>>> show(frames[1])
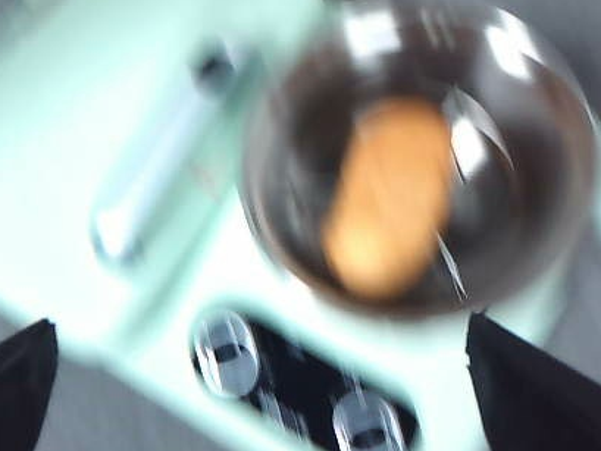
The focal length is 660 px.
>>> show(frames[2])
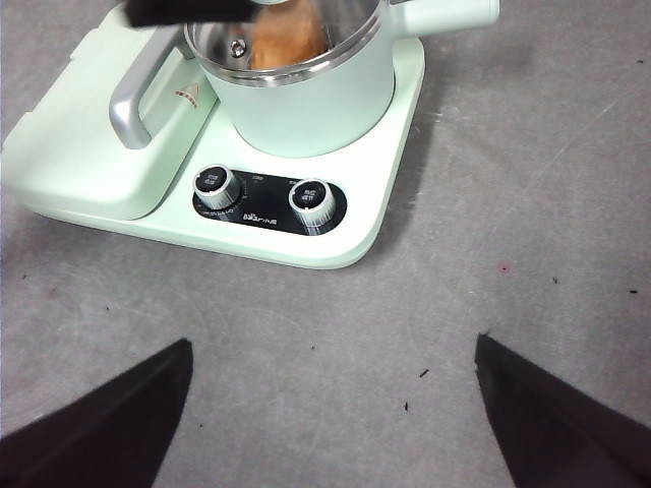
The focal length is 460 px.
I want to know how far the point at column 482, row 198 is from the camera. about 40.0 cm
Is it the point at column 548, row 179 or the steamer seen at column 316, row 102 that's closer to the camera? the steamer seen at column 316, row 102
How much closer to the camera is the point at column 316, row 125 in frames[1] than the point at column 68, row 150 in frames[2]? 9.3 cm
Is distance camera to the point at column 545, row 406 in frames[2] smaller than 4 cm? nope
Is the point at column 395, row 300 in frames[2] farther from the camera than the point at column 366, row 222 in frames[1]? yep
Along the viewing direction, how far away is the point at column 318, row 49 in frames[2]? about 35.8 cm
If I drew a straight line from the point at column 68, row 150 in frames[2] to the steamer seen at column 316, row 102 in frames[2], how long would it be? about 22.6 cm
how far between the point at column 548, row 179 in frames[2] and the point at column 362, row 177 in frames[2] about 16.5 cm
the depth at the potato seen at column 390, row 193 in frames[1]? about 29.4 cm
